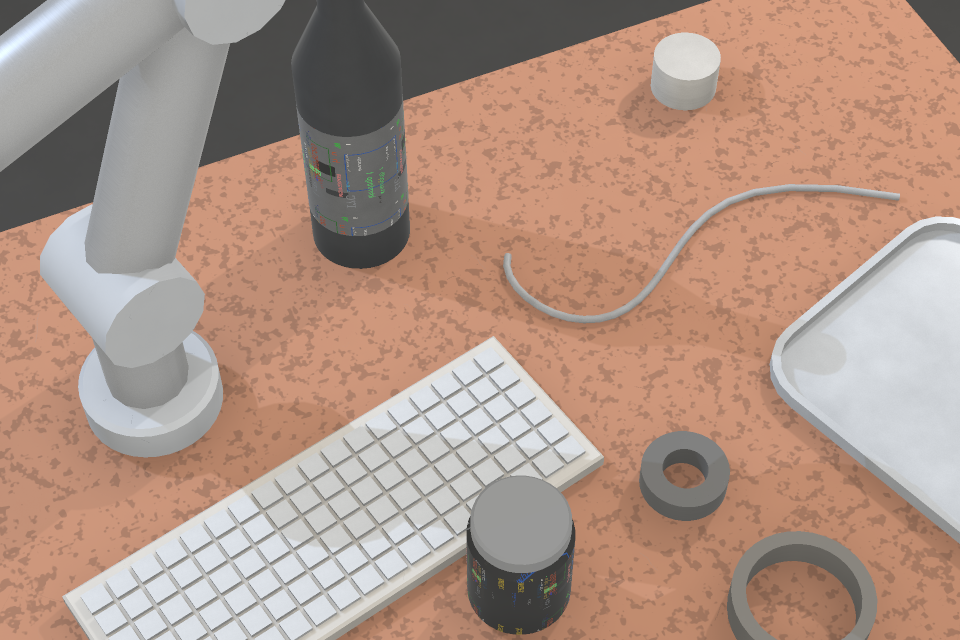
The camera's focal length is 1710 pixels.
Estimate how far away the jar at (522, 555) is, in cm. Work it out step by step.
True span: about 6.7 cm
Edges: (467, 555), (573, 555)
Apparent span = 573 - 467 = 106 px
Depth = focal length * true span / apparent span = 1710 * 6.7 / 106 = 108.1 cm
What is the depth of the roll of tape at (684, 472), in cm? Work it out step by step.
True span: about 6.5 cm
Edges: (677, 519), (691, 432)
Apparent span = sqrt((691 - 677)^2 + (519 - 432)^2) = 88 px
Depth = focal length * true span / apparent span = 1710 * 6.5 / 88 = 126.3 cm
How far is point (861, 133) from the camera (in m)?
1.40
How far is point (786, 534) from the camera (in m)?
1.15
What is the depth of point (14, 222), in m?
2.29
